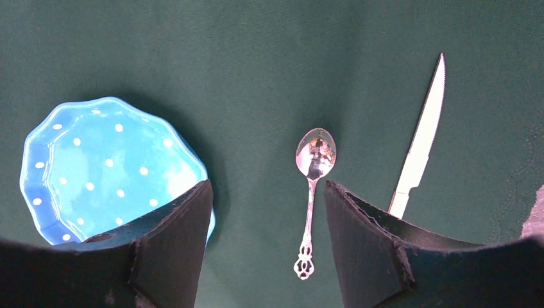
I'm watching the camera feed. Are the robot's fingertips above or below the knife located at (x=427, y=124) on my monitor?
Below.

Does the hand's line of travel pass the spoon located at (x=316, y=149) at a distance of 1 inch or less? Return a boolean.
False

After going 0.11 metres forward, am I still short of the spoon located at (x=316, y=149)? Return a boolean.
False

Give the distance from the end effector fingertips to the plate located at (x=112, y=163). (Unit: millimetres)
196 millimetres.

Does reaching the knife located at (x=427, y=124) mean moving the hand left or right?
Right.

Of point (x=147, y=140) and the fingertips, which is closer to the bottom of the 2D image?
The fingertips.

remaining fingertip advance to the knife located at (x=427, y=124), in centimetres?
9 centimetres.

